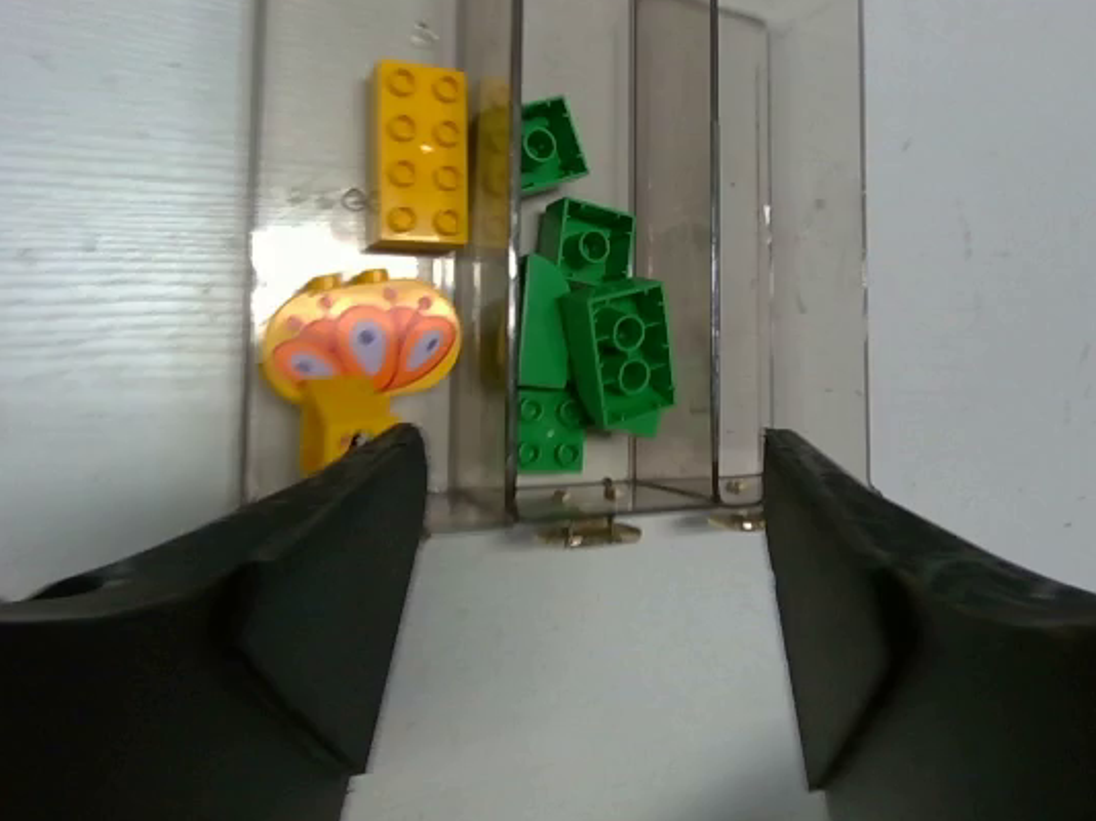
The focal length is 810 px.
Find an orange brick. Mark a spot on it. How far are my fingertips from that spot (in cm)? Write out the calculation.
Where the fingertips would meet: pixel (591, 445), depth ≈ 14.9 cm
Orange brick: pixel (419, 154), depth ≈ 28.3 cm
Ahead = object depth − fingertip depth = 28.3 − 14.9 = 13.4 cm
Right of the fingertips ≈ -6.5 cm
Down from the fingertips ≈ -8.7 cm
Distance = √(ahead² + right² + down²) = √(13.4² + (-6.5)² + (-8.7)²) = 17.2 cm
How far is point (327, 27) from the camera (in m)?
0.291
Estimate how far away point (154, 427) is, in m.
0.261
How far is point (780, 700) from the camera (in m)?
0.383
